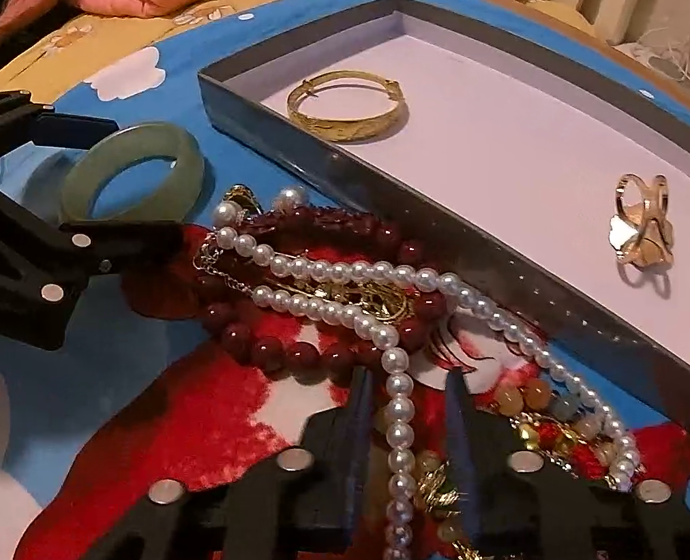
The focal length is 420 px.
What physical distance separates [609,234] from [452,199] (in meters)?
0.07

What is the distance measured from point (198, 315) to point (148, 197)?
5.9 centimetres

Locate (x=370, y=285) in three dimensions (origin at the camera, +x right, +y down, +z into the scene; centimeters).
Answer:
(0.9, 0.2, 14.7)

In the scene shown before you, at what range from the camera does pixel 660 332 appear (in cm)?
13.5

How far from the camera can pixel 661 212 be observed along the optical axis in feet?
0.46

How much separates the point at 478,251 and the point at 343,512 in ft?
0.32

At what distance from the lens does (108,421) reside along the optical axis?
0.13 meters

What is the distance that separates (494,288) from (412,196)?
1.71 inches

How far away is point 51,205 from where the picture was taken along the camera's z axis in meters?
0.19

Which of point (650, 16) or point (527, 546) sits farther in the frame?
point (650, 16)

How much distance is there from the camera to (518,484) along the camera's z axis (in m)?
0.07

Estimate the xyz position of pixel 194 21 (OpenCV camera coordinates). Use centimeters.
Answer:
(-33.2, -52.9, 71.6)

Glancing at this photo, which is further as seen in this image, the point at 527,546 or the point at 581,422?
the point at 581,422

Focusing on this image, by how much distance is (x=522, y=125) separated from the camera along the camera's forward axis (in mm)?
208

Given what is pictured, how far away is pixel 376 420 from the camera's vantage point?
0.12 m

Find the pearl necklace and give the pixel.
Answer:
(397, 408)

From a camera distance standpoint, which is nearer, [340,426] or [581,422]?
[340,426]

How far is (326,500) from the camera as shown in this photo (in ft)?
0.23
